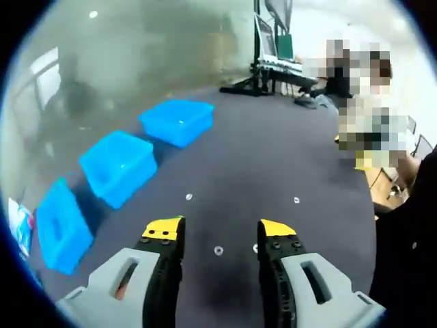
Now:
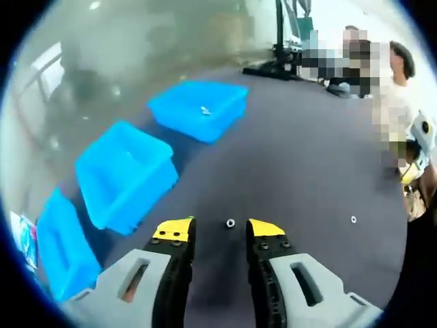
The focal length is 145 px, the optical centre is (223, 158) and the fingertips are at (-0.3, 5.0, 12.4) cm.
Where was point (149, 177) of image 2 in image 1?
[136, 164]
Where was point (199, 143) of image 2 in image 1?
[174, 147]
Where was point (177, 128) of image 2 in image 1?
[159, 136]
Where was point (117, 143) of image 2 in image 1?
[112, 146]
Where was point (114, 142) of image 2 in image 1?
[110, 145]
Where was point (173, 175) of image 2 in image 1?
[153, 166]
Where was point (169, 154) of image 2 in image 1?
[151, 150]
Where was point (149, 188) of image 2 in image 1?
[135, 173]
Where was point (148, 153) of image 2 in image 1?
[136, 151]
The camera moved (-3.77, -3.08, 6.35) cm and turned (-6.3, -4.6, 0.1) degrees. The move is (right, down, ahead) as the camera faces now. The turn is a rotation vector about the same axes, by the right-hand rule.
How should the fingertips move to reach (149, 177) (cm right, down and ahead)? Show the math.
In image 1: (136, 164)
Lens distortion: large, but it has little effect on this depth
Without the rotation = (136, 164) rotated by (6.3, 4.6, -0.1) degrees = (151, 148)
Parallax in y = 148 - 177 = -29 px
Pixels from centre = 148 - 158 = -10 px
Depth = (focal length * move down - pixels from centre * move ahead) / parallax = (145 * (-3.08) - (-10) * 6.35) / (-29) = (-446.6 - (-63.5)) / (-29) = -383.1 / (-29) = 13.2 cm
Right of the camera ≈ -7.5 cm
Down from the camera ≈ 1.9 cm
Offset = (right, down, depth) - fingertips = (-7.5, 1.9, 13.2) - (-0.3, 5.0, 12.4) = (-7.2, -3.1, 0.8) cm
If I closed now, would that point be between the fingertips? no
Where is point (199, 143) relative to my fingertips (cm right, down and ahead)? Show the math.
In image 1: (174, 147)
Lens distortion: too large to triangulate
Depth ≈ 22.6 cm
Right of the camera = (x - centre x) * depth / focal length = (199 - 223) * 22.6 / 145 = -3.7 cm
Down from the camera = (y - centre y) * depth / focal length = (143 - 158) * 22.6 / 145 = -2.3 cm
Offset = (right, down, depth) - fingertips = (-3.7, -2.3, 22.6) - (-0.3, 5.0, 12.4) = (-3.4, -7.3, 10.2) cm
If I closed now, would that point be between the fingertips? no
